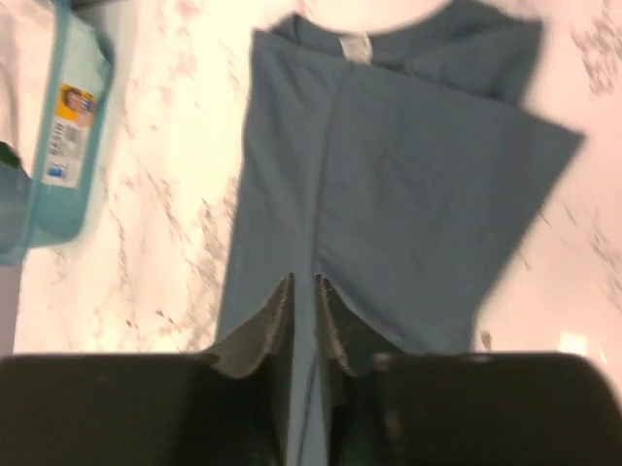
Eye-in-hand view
Operator: From the camera's point of view, is the surface at (x=381, y=287) or the label at pixel (x=70, y=136) farther away?
Robot: label at pixel (x=70, y=136)
Operator: From the camera's point of view, is the surface at (x=550, y=346) or the surface at (x=75, y=168) farther away?
Robot: surface at (x=75, y=168)
Operator: From the camera's point of view, is the surface at (x=247, y=284) or the surface at (x=54, y=223) farther away?
Robot: surface at (x=54, y=223)
Operator: How far from the camera would you say the surface at (x=139, y=262) is, in m? Leave out the unit.
Robot: 0.476
